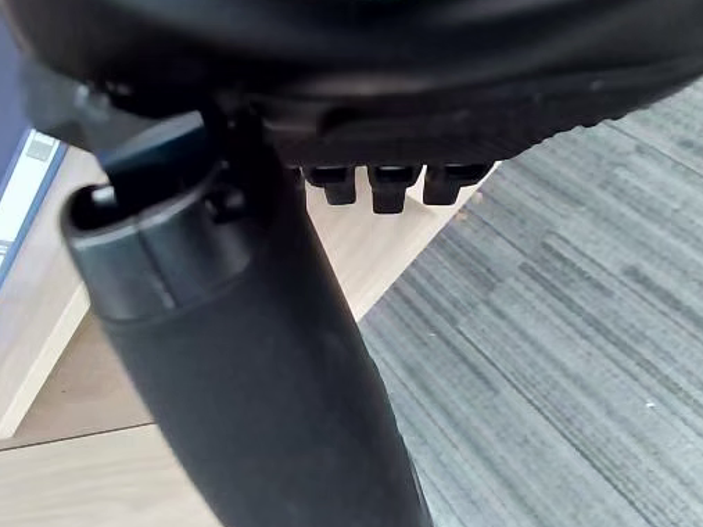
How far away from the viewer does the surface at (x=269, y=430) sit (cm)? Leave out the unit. 5.7
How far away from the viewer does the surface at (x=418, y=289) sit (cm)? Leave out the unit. 67.6
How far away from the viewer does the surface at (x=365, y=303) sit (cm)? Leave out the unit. 69.0
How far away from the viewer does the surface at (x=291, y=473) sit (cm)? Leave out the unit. 6.1
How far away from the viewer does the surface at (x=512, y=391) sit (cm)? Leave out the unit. 58.6
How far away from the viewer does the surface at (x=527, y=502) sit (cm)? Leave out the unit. 56.0
